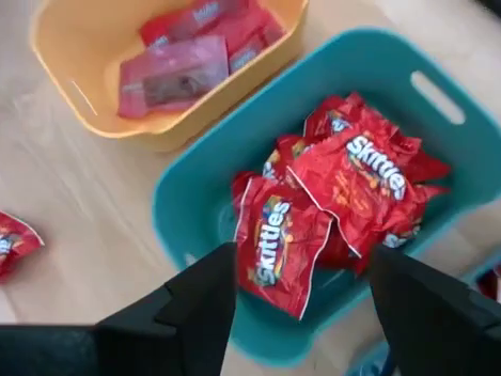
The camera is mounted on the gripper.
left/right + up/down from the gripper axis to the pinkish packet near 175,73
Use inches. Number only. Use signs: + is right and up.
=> -3.9, +1.9
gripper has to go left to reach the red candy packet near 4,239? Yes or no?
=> Yes
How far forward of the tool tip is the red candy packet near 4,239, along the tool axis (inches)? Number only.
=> 6.6
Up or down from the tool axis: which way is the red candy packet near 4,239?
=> down
